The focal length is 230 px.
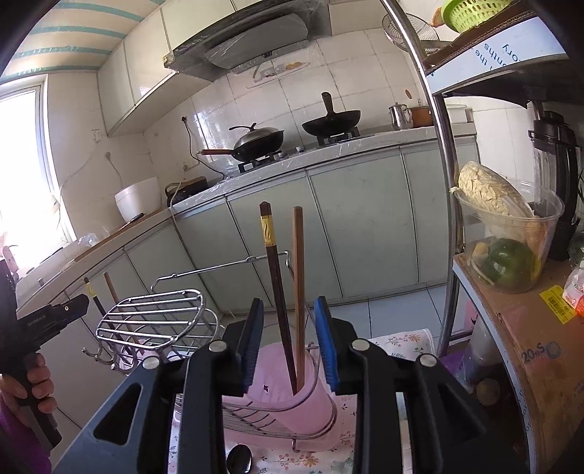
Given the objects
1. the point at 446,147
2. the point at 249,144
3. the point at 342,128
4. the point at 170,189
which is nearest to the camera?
the point at 446,147

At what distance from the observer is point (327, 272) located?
42.28 inches

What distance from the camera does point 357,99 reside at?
112.7 centimetres

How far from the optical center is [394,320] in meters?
0.939

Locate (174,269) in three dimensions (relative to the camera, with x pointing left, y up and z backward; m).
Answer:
(0.617, -0.115, -1.080)

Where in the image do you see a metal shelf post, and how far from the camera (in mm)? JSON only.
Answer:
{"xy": [450, 171], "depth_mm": 351}

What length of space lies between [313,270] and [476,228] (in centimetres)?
81.3

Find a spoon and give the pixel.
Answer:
[239, 458]

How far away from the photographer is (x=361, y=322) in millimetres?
1008

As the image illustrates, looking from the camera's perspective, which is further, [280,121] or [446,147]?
[280,121]

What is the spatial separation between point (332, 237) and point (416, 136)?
0.571 m

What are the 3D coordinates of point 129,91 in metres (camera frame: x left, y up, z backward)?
(1.102, 1.074, -0.953)

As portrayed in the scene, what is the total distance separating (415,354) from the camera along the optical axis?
10.52 inches

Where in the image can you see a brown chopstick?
(298, 292)

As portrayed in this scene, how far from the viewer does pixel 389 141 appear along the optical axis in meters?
0.737

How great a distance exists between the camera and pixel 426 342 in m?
0.280

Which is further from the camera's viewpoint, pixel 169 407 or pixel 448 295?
pixel 448 295

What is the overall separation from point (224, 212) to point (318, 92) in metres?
0.953

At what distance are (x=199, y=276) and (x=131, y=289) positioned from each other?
0.486 metres

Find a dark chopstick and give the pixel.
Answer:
(276,292)

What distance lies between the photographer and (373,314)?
40.37 inches

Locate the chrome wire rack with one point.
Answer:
(153, 313)
